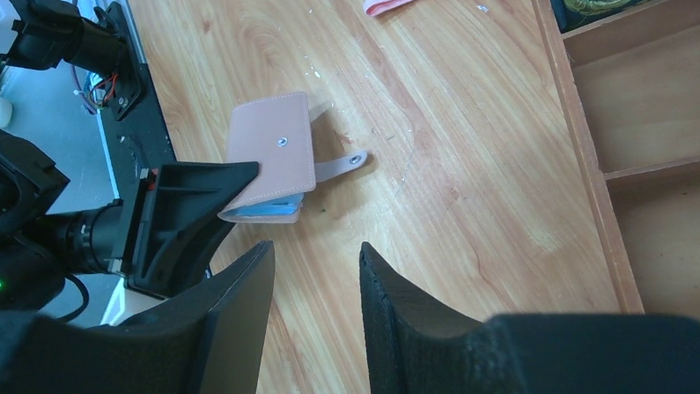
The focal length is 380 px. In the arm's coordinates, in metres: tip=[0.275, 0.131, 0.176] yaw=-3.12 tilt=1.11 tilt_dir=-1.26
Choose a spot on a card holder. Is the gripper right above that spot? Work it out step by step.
Card holder: pixel (270, 123)
Where the gripper would land: (428, 259)
Error right in the picture ≈ -0.124 m
Error up in the picture ≈ 0.119 m
Picture right, in the arm's axes = (cos(yaw), sin(yaw)) = (cos(-3.12), sin(-3.12)) = (-1.000, -0.022)
Picture up, in the arm's axes = (-sin(yaw), cos(yaw)) = (0.022, -1.000)
Move = error right * picture right + error up * picture up = -0.124 * (-1.000, -0.022) + 0.119 * (0.022, -1.000) = (0.127, -0.116) m
Goal = tip + move = (0.275, 0.131) + (0.127, -0.116) = (0.402, 0.015) m
Distance to move = sqrt(0.127^2 + (-0.116)^2) = 0.172 m
Lined up (within 0.02 m)? 0.172 >= 0.02, so no
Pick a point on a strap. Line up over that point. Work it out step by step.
Strap: pixel (335, 167)
Where the gripper would land: (428, 259)
Error right in the picture ≈ -0.076 m
Error up in the picture ≈ 0.080 m
Picture right, in the arm's axes = (cos(yaw), sin(yaw)) = (cos(-3.12), sin(-3.12)) = (-1.000, -0.022)
Picture up, in the arm's axes = (-sin(yaw), cos(yaw)) = (0.022, -1.000)
Move = error right * picture right + error up * picture up = -0.076 * (-1.000, -0.022) + 0.080 * (0.022, -1.000) = (0.078, -0.078) m
Goal = tip + move = (0.275, 0.131) + (0.078, -0.078) = (0.353, 0.053) m
Distance to move = sqrt(0.078^2 + (-0.078)^2) = 0.110 m
Lined up before the move (within 0.02 m)? 0.110 >= 0.02, so no
